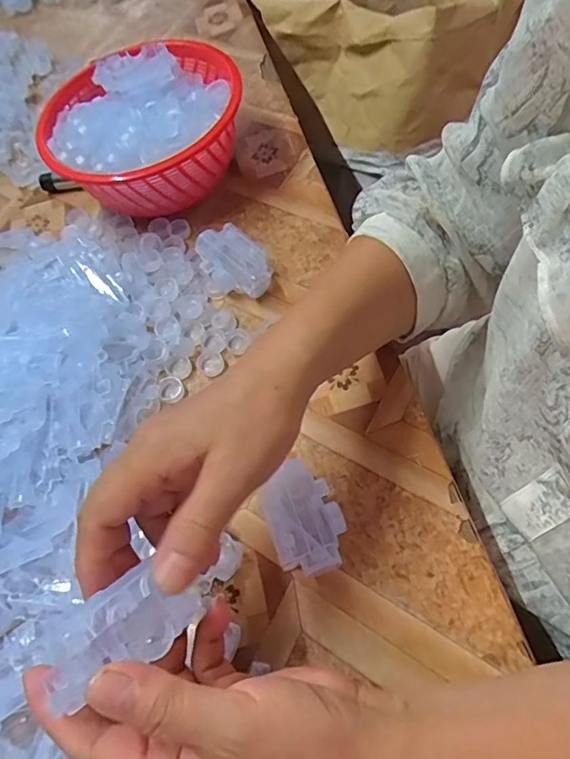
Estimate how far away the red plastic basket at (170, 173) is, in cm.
49.1
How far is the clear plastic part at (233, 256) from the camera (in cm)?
44.6
